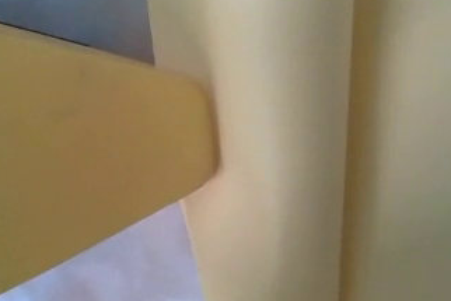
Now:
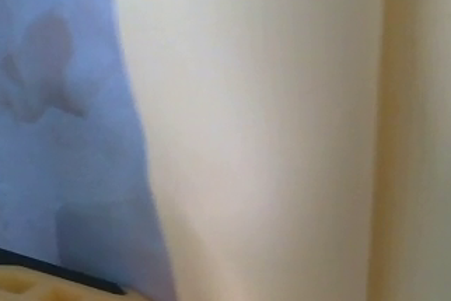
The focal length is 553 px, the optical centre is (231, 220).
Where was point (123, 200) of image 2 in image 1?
out of view
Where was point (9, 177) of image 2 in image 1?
out of view
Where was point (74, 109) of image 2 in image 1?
out of view
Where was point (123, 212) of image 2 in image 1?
out of view
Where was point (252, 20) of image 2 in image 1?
out of view
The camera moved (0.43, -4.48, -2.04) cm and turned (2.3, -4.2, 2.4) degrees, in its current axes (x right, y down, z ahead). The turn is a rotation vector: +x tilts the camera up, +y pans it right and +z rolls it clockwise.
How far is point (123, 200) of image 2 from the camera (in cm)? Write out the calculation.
Same point in image 1: out of view, so can't triangulate
Depth by eye ≈ 12.9 cm
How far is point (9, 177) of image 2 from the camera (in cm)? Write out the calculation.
Same point in image 1: out of view, so can't triangulate
Depth by eye ≈ 16.6 cm
